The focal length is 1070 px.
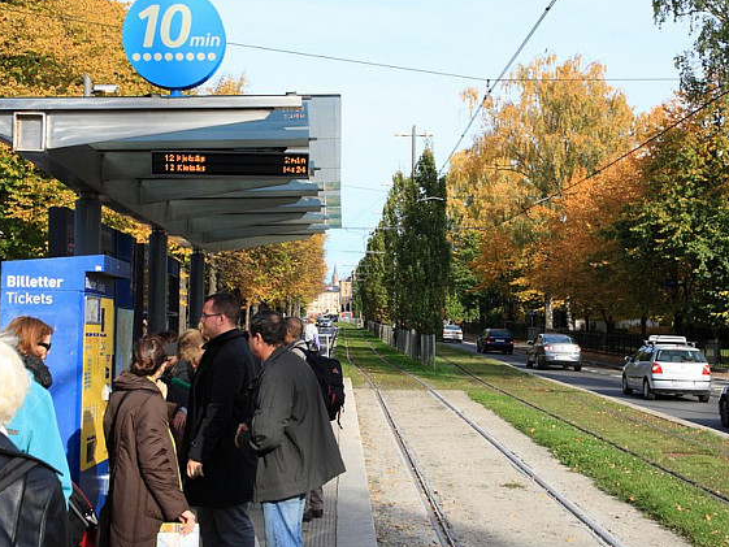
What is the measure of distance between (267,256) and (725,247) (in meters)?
18.6

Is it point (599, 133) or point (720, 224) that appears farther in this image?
point (599, 133)

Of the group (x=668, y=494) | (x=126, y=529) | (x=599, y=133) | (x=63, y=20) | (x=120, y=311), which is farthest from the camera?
(x=599, y=133)

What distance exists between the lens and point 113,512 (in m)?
5.61

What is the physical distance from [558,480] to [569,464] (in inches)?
54.7

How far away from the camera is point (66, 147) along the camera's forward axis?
32.1ft

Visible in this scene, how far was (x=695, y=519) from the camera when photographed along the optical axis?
995 cm

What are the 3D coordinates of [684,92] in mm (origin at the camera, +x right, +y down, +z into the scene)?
(11549, -6525, 38416)

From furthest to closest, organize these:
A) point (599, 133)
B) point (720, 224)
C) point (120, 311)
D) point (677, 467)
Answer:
1. point (599, 133)
2. point (720, 224)
3. point (677, 467)
4. point (120, 311)

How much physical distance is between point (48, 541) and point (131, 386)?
303 centimetres

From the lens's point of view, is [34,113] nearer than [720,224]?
Yes

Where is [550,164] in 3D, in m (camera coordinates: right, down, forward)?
(9.83, -5.77, 56.35)

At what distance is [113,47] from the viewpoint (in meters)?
33.2

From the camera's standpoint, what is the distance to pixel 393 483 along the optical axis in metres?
12.6

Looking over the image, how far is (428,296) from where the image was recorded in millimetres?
41134

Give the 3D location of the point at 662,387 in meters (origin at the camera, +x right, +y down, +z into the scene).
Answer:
(7.80, 3.00, 27.95)

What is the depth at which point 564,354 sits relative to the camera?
42575mm

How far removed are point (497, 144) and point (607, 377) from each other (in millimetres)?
21968

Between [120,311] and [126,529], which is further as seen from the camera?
[120,311]

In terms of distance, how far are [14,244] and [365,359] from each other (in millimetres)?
16311

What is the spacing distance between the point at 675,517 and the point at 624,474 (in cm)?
269

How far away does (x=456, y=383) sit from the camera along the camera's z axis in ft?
103

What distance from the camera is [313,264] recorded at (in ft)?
212
